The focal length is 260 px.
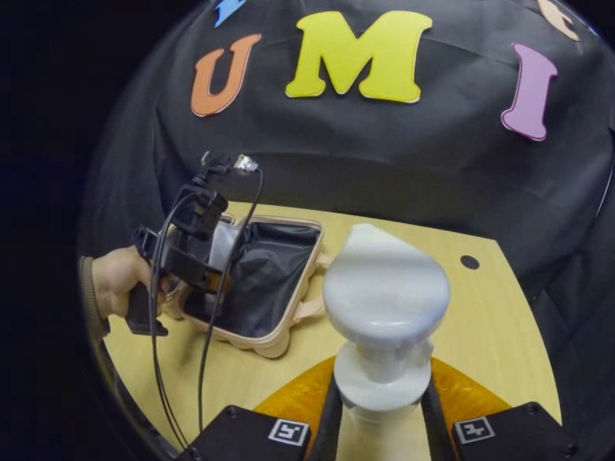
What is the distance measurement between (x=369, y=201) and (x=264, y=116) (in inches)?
17.48

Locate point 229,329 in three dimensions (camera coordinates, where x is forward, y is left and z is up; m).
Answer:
(0.404, 0.142, -0.180)

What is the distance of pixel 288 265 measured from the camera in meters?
0.560

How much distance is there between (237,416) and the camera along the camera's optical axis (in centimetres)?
6.5

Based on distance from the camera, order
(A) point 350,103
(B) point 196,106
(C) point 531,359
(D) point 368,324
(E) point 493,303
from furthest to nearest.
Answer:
1. (B) point 196,106
2. (A) point 350,103
3. (E) point 493,303
4. (C) point 531,359
5. (D) point 368,324

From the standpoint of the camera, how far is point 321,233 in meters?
0.572

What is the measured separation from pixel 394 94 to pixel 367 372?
0.698m

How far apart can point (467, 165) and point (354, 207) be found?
367 mm

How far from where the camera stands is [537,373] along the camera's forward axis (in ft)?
0.894

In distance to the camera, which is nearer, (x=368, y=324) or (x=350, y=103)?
(x=368, y=324)

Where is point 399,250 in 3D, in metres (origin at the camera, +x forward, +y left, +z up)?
(0.086, -0.032, -0.007)

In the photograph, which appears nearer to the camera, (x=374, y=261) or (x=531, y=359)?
(x=374, y=261)

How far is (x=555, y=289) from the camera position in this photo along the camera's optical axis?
0.664 metres

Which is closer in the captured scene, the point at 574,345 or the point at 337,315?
the point at 337,315

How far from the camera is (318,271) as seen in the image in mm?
561

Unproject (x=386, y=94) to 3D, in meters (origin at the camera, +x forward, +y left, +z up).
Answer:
(0.580, -0.171, 0.411)

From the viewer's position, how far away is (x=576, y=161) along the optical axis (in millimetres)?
449

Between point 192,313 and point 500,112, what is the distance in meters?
0.865

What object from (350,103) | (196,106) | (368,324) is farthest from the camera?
(196,106)

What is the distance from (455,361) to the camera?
34.2 centimetres

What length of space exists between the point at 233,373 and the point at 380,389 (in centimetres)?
37.3

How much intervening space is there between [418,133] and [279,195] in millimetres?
475

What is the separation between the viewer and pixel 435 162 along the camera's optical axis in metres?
0.632
